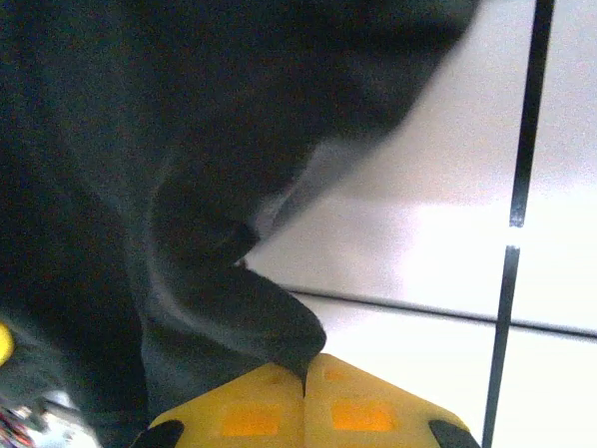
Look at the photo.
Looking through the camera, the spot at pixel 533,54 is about 9.9 centimeters away.
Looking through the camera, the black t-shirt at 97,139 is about 16.8 centimeters away.
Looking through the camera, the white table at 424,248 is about 13.3 centimeters away.
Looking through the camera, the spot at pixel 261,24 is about 12.0 centimeters away.
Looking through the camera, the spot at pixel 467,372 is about 14.8 centimeters away.
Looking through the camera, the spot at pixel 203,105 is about 13.7 centimeters away.
